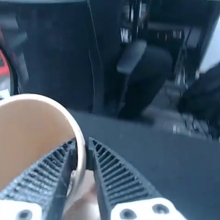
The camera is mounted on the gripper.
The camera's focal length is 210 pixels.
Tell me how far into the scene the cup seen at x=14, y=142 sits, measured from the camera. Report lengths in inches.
6.1 inches
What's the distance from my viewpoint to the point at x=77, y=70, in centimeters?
69.5 centimeters
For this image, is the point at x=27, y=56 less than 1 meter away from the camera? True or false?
true
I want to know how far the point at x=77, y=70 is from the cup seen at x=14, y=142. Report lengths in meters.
0.565 meters
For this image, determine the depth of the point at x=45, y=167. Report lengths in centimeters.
8.9 centimeters
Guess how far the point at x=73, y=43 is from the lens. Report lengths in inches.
24.1 inches
